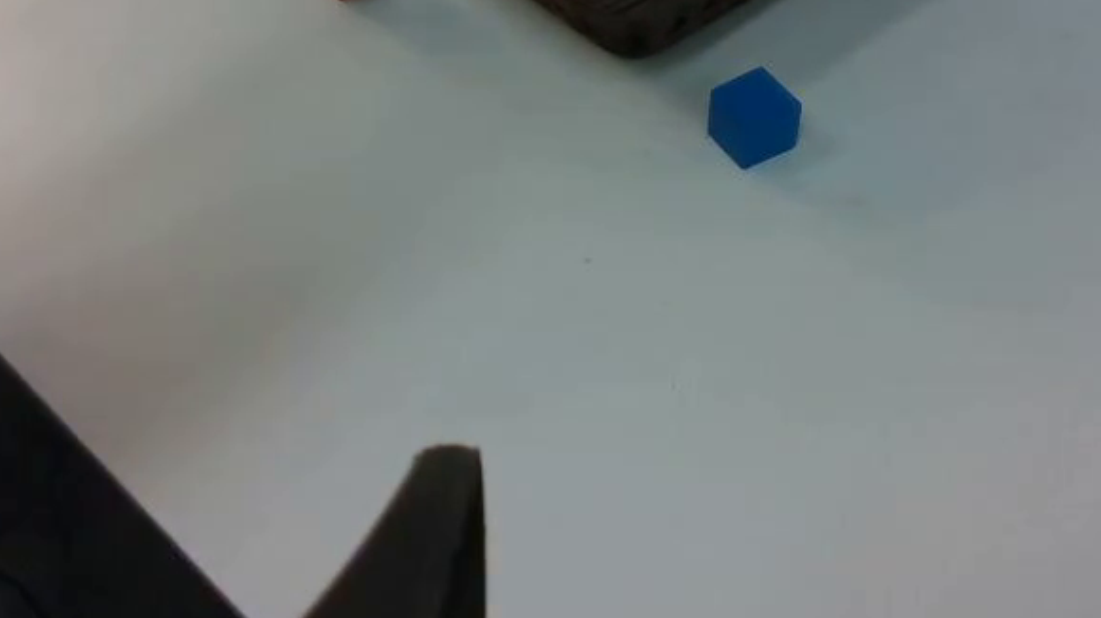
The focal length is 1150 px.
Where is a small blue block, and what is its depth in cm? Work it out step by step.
Position in the image: (753, 109)
Edges: (711, 137), (795, 98)
Apparent span = √((795 − 711)² + (137 − 98)²) = 93 px
True span ≈ 4.2 cm
Depth = focal length × true span ÷ apparent span = 1150 × 4.2 ÷ 93 = 51.9 cm
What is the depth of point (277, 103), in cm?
57.7
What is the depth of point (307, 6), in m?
0.626
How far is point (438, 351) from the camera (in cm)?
47.0
